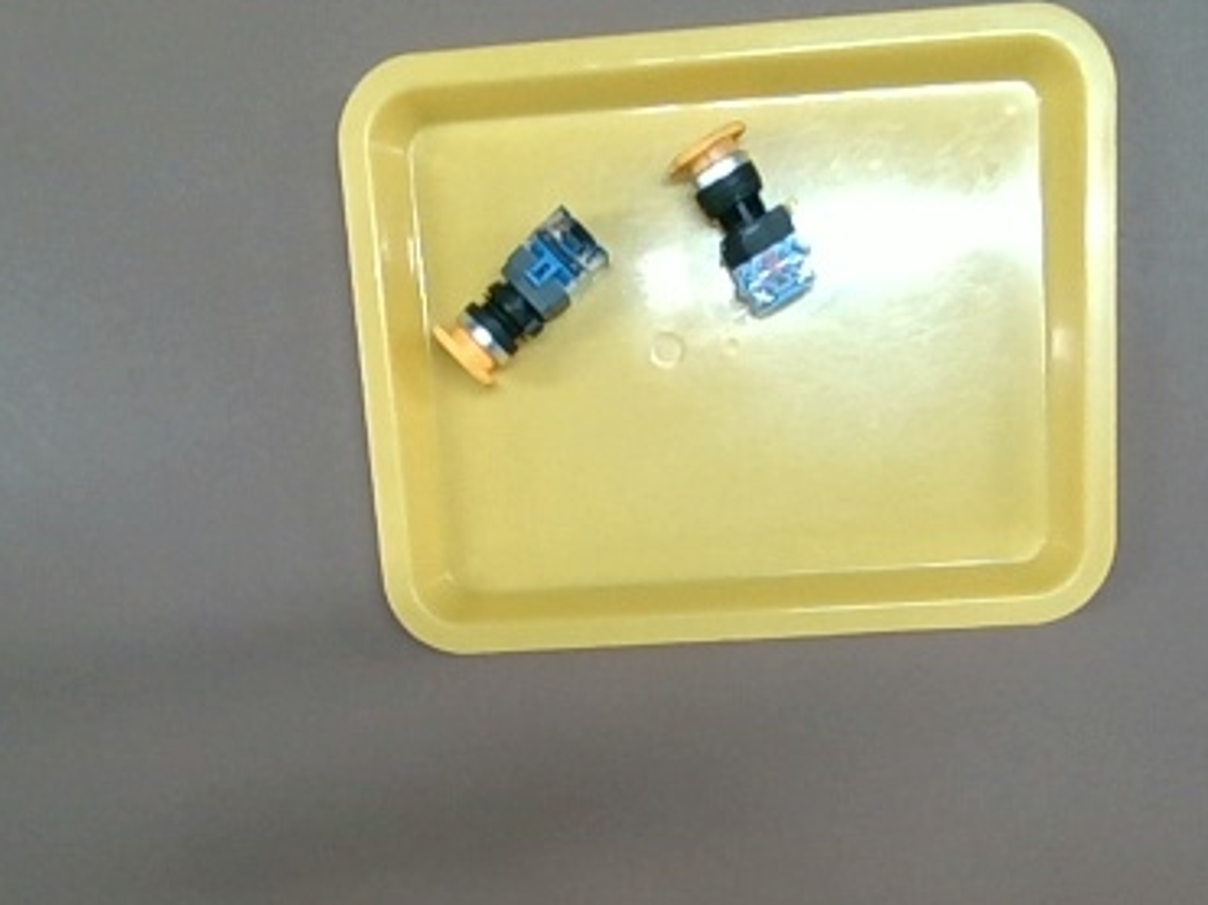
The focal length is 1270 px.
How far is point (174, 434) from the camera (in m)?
0.601
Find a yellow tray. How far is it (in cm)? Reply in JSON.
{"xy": [890, 450], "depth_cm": 58.4}
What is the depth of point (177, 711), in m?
0.628
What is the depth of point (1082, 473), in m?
0.559
